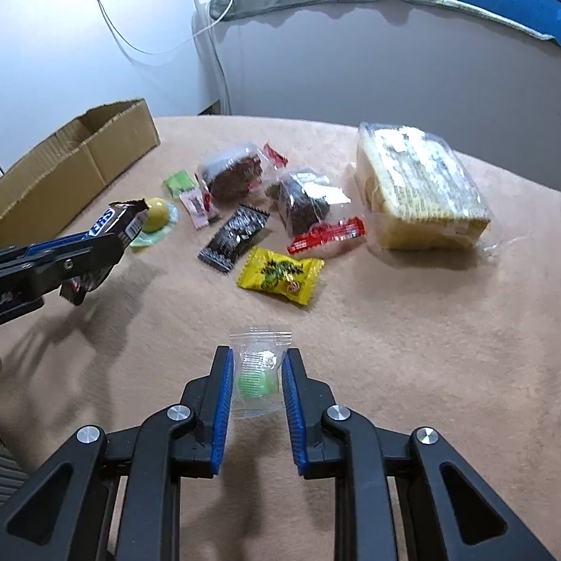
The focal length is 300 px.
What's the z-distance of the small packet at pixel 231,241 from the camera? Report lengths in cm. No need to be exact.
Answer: 20
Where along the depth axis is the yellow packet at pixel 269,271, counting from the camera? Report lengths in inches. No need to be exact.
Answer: 7
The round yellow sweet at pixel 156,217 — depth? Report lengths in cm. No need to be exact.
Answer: 23
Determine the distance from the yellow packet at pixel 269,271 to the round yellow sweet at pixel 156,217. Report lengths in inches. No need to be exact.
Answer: 4
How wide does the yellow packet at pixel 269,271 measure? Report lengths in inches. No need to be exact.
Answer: 1
